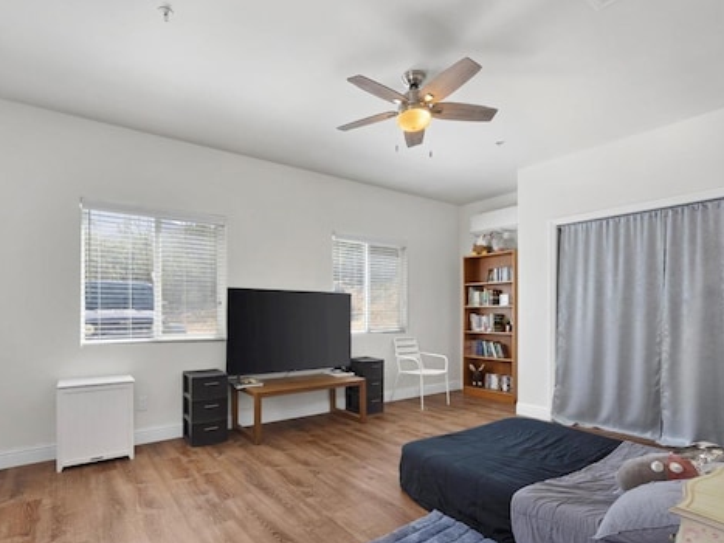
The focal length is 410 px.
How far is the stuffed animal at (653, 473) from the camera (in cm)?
194.7
